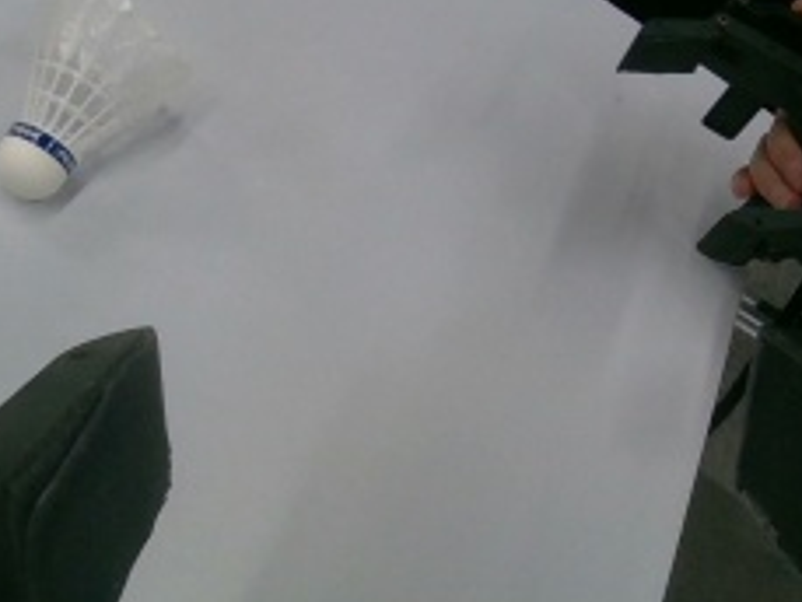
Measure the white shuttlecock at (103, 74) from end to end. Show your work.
Real size ≈ 6.9 cm
Edge pixels: (68, 177), (128, 2)
Size in the image = √((128 - 68)² + (177 - 2)²) = 185 px
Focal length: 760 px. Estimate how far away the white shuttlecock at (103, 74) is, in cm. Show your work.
Depth = focal length · real size / size in the image = 760 · 6.9 / 185 = 28.3 cm
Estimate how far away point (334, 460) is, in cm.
29.0
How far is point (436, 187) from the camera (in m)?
0.371
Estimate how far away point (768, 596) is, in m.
0.462
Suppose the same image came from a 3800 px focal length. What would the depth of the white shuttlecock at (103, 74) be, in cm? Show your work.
Depth = focal length · real size / size in the image = 3800 · 6.9 / 185 = 141.7 cm
